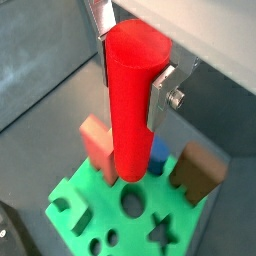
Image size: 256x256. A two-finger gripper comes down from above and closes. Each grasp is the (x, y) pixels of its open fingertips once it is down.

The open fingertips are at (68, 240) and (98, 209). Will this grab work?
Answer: Yes

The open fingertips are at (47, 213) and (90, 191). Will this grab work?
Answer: Yes

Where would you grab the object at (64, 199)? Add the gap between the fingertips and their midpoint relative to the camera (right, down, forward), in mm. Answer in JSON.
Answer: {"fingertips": [[48, 203], [97, 216]], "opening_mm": 90, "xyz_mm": [-93, 108, 274]}

